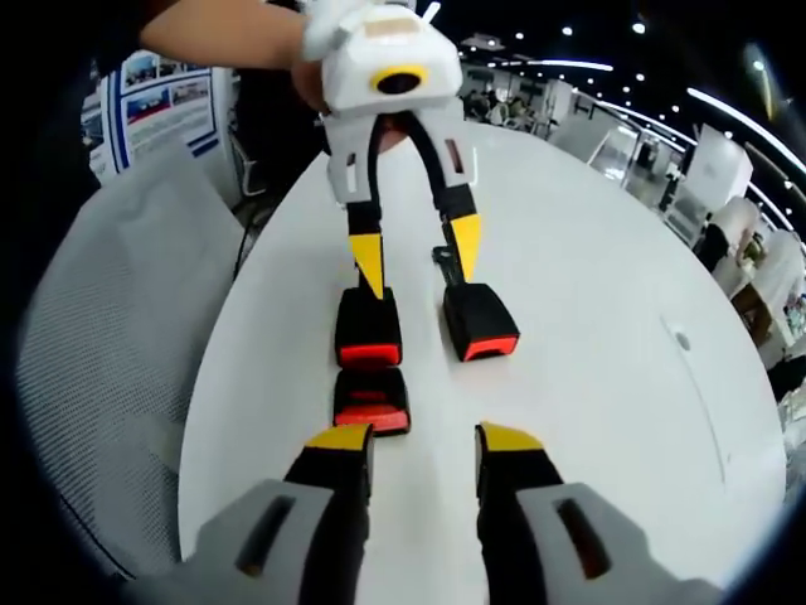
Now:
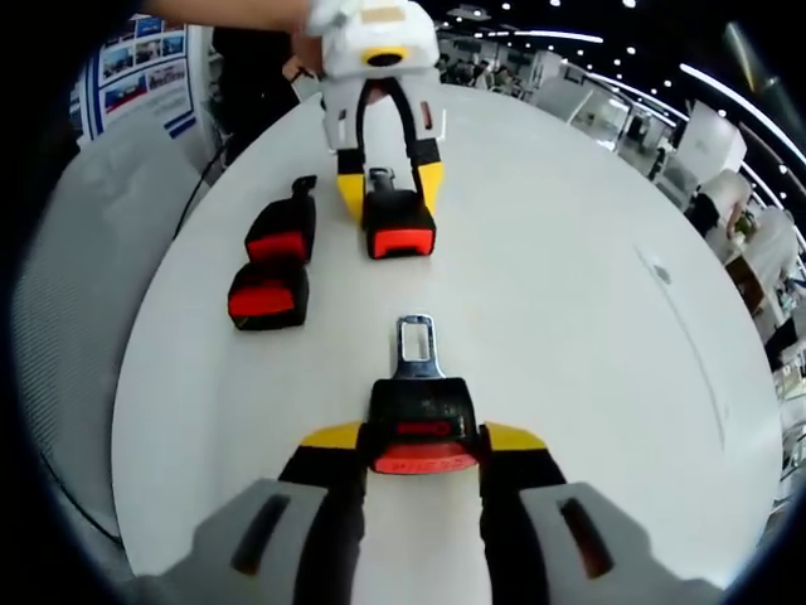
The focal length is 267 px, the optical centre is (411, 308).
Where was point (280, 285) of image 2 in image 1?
[383, 400]
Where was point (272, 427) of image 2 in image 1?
[386, 522]
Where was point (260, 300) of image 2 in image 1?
[368, 417]
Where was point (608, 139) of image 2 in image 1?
[618, 167]
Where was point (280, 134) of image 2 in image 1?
[317, 180]
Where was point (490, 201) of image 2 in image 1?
[543, 283]
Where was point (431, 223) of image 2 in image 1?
[511, 331]
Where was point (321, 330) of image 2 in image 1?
[420, 434]
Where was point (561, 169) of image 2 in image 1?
[593, 231]
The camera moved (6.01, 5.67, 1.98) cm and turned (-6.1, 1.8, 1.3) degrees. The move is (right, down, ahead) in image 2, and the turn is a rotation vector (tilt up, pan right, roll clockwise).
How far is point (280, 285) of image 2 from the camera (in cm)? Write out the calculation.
Match in image 1: (383, 400)
Lens distortion: too large to triangulate
Depth ≈ 14.5 cm
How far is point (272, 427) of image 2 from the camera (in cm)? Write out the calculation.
Match in image 1: (386, 522)
Lens distortion: too large to triangulate
Depth ≈ 12.3 cm
